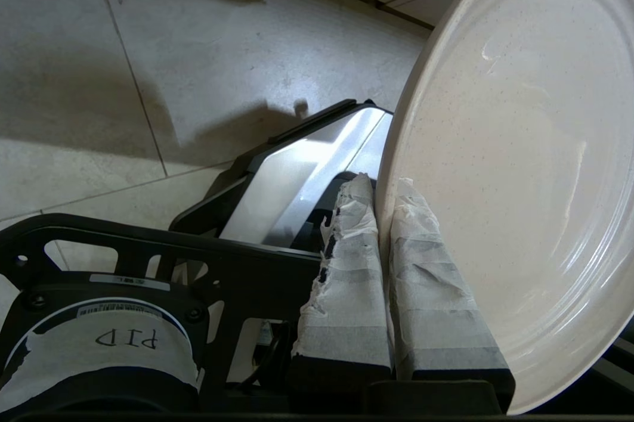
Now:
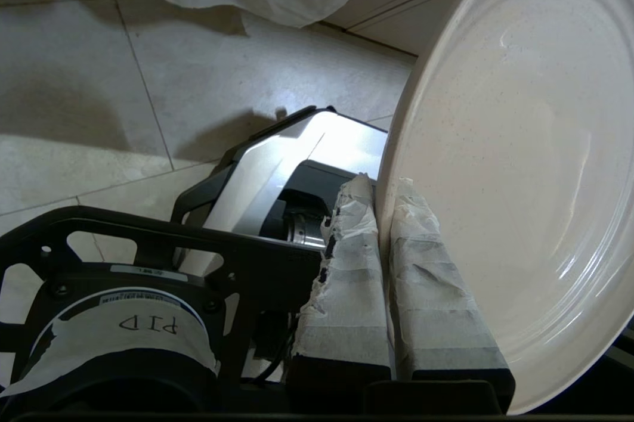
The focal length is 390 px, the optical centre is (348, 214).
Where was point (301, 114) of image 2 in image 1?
[336, 111]
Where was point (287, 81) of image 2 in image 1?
[309, 68]
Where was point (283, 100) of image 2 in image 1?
[304, 91]
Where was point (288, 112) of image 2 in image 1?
[311, 106]
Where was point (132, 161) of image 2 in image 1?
[114, 166]
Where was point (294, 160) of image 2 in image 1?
[329, 171]
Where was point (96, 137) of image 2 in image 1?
[67, 135]
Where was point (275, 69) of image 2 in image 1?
[295, 52]
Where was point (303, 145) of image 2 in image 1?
[341, 152]
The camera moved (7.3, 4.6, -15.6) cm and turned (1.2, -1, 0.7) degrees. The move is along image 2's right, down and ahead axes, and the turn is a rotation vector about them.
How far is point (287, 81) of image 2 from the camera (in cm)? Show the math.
In image 1: (309, 68)
Lens distortion: small
Without the rotation = (309, 68) rotated by (-1.2, 1, -0.7) degrees = (314, 78)
Parallax in x = 314 - 287 = 27 px
Pixels from centre = 314 - 348 = -34 px
Depth = (focal length × move right - pixels from centre × move ahead) / parallax = (390 × 7.3 - (-34) × (-15.6)) / 27 = (2847 - 530.4) / 27 = 2316.6 / 27 = 85.8 cm
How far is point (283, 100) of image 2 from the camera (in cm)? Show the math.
In image 1: (304, 91)
Lens distortion: small
Without the rotation = (304, 91) rotated by (-1.2, 1, -0.7) degrees = (310, 101)
Parallax in x = 310 - 283 = 27 px
Pixels from centre = 310 - 348 = -38 px
Depth = (focal length × move right - pixels from centre × move ahead) / parallax = (390 × 7.3 - (-38) × (-15.6)) / 27 = (2847 - 592.8) / 27 = 2254.2 / 27 = 83.5 cm
